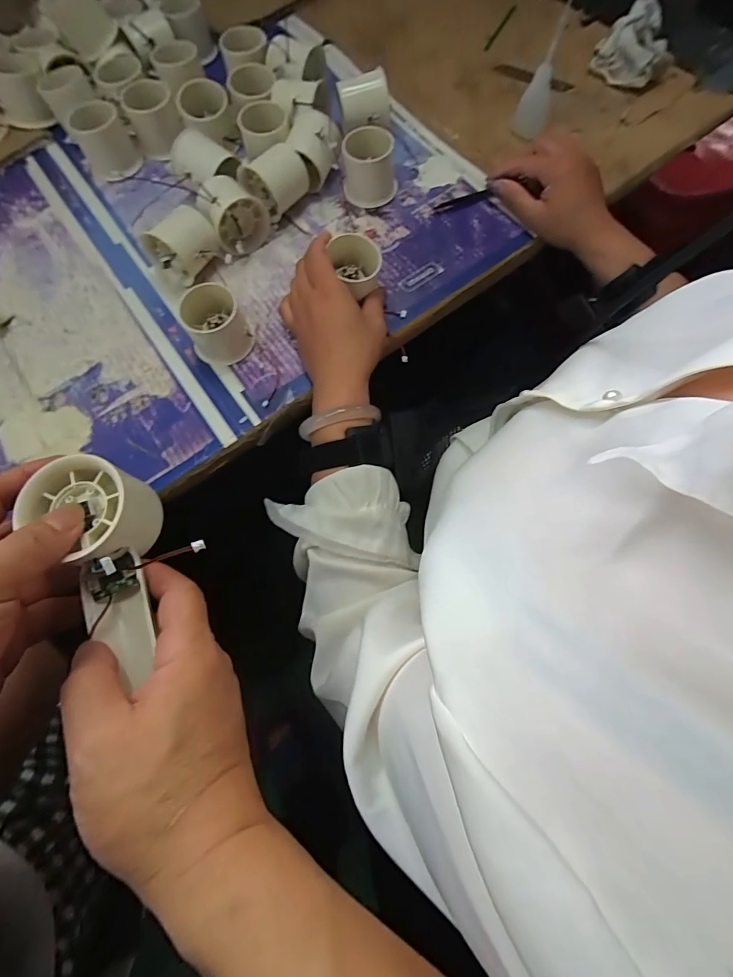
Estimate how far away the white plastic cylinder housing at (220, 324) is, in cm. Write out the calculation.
Edge pixels: (194, 285), (236, 364)
True size ≈ 8.1 cm
Size in pixels = sqrt((236 - 194)^2 + (364 - 285)^2) = 89 px
Focal length ≈ 430 px
Distance from the camera = focal length * true size / size in pixels = 430 * 8.1 / 89 = 39.1 cm
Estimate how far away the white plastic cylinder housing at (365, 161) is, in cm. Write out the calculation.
Edge pixels: (365, 125), (371, 209)
True size ≈ 8.8 cm
Size in pixels = sqrt((371 - 365)^2 + (209 - 125)^2) = 84 px
Distance from the camera = focal length * true size / size in pixels = 430 * 8.8 / 84 = 45.0 cm
